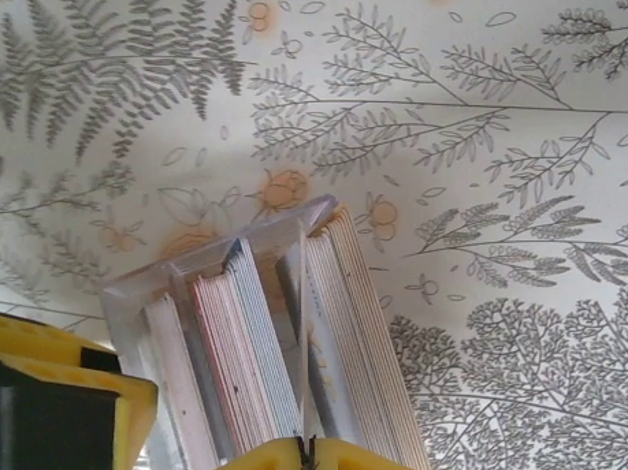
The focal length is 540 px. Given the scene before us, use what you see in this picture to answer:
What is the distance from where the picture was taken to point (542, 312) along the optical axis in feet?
0.70

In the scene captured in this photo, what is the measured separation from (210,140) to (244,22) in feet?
0.18

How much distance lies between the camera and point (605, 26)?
0.22 m

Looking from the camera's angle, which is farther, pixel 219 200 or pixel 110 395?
pixel 219 200

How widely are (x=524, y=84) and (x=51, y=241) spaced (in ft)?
0.75

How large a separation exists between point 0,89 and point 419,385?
0.825 ft

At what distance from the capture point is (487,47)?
0.742 feet

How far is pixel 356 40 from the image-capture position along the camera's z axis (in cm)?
23.7

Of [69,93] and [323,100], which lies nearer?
[323,100]

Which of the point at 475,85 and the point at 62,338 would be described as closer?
the point at 62,338

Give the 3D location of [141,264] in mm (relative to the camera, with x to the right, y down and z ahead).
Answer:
(-81, 14, 248)

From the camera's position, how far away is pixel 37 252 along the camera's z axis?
259 mm

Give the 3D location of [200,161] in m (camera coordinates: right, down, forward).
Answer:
(-0.052, -0.033, 0.247)

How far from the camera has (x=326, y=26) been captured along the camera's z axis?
241 millimetres

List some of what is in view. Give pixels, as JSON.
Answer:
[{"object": "tray", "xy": [134, 305]}]

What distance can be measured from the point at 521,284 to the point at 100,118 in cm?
20.7

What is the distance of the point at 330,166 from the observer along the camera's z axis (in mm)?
235

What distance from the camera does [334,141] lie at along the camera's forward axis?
0.24 metres
